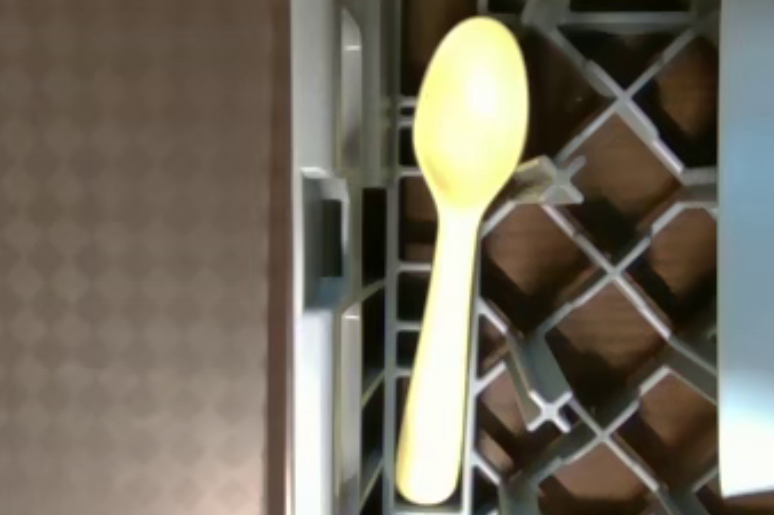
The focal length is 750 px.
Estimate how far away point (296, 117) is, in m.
0.159
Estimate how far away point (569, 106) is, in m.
0.239
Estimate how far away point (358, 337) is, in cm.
19.7
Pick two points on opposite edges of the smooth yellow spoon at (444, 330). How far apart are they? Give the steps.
Real span ≈ 15.3 cm
Edge pixels: (423, 502), (484, 18)
Apparent span = √((484 - 423)² + (502 - 18)²) = 488 px
